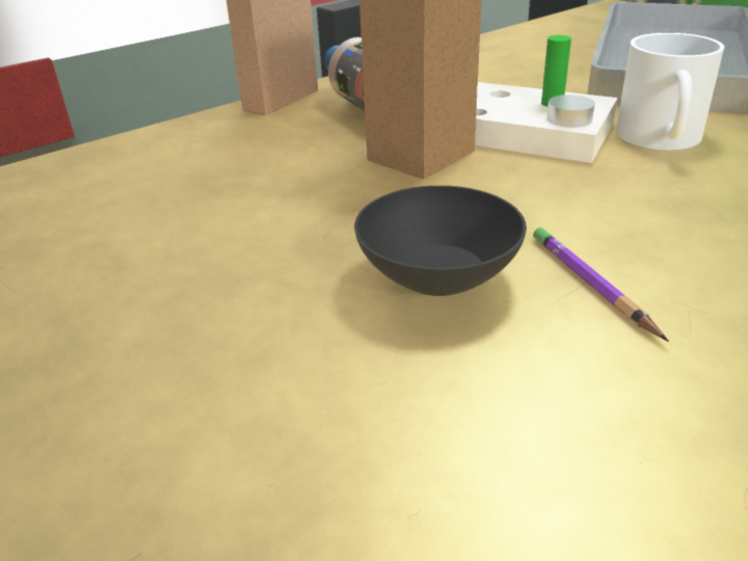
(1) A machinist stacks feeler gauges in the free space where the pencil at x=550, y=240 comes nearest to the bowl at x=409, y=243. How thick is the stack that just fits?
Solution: 4 centimeters
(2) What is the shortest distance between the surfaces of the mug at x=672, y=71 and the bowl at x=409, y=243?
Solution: 21 centimeters
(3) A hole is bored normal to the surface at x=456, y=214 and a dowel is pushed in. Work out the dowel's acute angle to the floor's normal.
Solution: 55°
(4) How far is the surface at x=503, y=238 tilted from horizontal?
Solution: 54°
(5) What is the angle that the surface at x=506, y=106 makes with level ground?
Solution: 0°
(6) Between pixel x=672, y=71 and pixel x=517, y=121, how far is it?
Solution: 14 centimeters
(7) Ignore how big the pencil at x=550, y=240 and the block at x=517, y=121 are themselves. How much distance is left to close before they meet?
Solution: 15 centimeters
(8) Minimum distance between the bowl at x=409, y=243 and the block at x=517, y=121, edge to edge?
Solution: 16 centimeters
